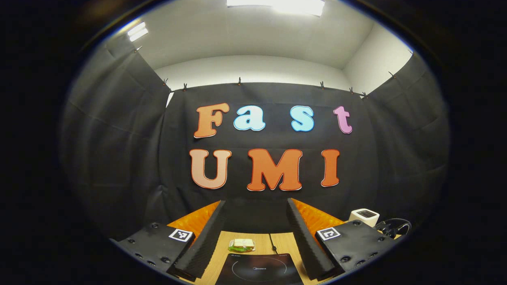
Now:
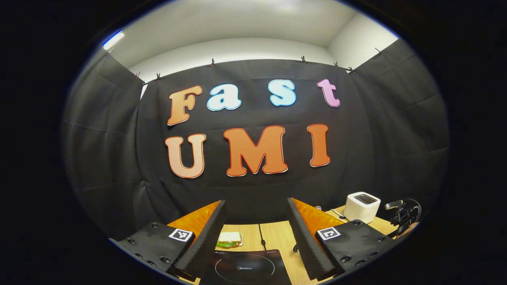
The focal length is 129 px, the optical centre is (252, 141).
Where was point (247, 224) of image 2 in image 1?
[259, 233]
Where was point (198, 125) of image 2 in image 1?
[224, 141]
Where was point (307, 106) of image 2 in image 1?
[322, 132]
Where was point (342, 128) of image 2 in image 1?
[352, 152]
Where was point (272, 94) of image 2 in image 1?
[293, 120]
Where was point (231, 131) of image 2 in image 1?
[255, 151]
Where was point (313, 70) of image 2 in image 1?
[331, 97]
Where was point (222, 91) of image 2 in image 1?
[248, 112]
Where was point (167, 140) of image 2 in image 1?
[192, 152]
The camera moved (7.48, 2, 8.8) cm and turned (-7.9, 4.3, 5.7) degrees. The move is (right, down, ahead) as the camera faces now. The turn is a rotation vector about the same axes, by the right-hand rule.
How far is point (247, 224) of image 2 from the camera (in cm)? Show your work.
Same point in image 1: (259, 233)
Lens distortion: too large to triangulate
Depth by eye: about 63.5 cm
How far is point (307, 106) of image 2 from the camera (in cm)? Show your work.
Same point in image 1: (322, 132)
Lens distortion: too large to triangulate
Depth by eye: about 73.1 cm
